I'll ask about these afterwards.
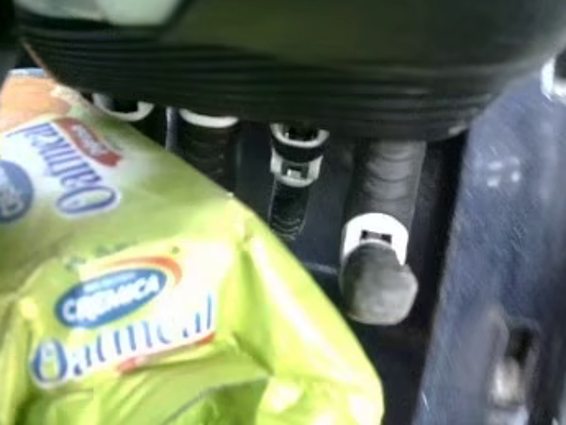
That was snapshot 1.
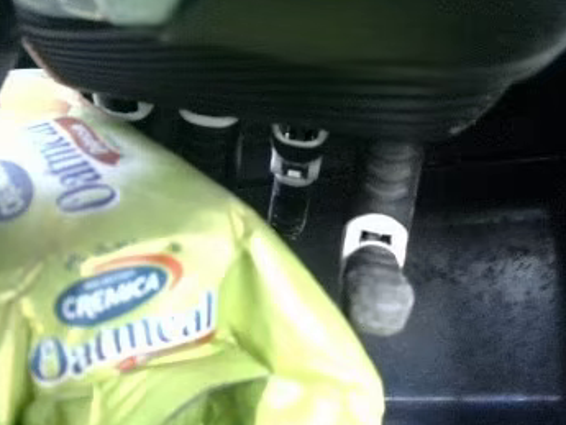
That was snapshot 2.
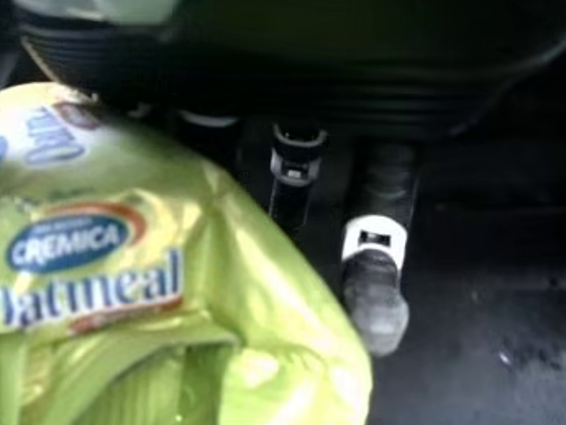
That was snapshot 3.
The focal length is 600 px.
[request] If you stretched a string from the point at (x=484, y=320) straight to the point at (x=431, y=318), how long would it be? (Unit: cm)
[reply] 2.8 cm
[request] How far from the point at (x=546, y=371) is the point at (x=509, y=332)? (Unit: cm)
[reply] 2.7 cm
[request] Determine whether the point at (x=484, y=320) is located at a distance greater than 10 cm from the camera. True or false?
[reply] true
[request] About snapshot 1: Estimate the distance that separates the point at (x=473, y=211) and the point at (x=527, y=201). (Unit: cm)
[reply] 1.6 cm
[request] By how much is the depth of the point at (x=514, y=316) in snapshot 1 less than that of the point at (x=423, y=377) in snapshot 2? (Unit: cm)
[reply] 22.1 cm
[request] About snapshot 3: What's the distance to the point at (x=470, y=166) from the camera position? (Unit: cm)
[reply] 28.3 cm
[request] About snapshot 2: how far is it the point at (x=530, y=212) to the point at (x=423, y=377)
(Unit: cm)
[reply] 12.9 cm
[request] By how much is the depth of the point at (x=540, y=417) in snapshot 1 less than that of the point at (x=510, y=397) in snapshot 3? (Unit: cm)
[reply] 11.5 cm
